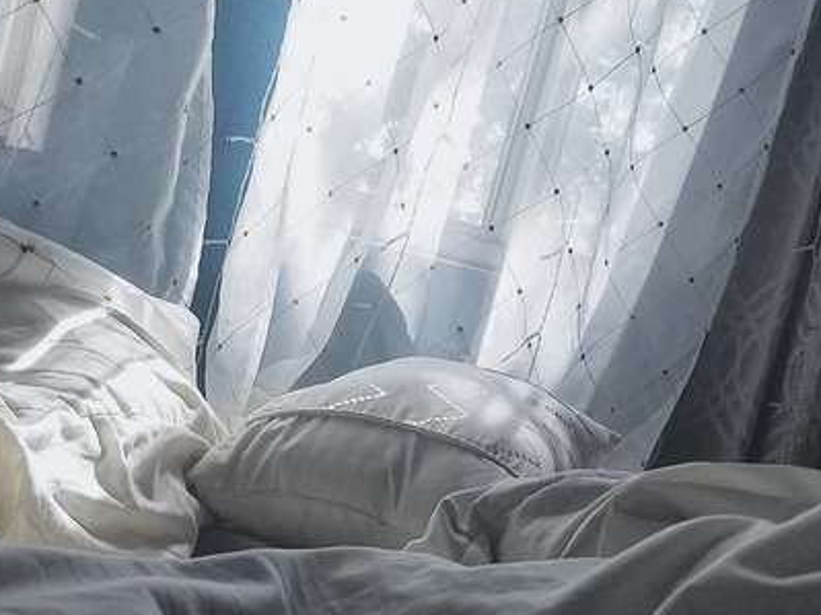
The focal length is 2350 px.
How much is the distance from the white pillow seen at (385, 453) to point (811, 323) in m? 0.99 m.
Estimate the distance between the camera and the white pillow seen at (385, 453). Report lengths in m. 2.49 m.
Could you check which is nearer to the camera, point (811, 323) or point (163, 159)? Point (163, 159).
Measure the straight-line distance from point (389, 328) to point (163, 159). Report lengths in m. 0.44 m.
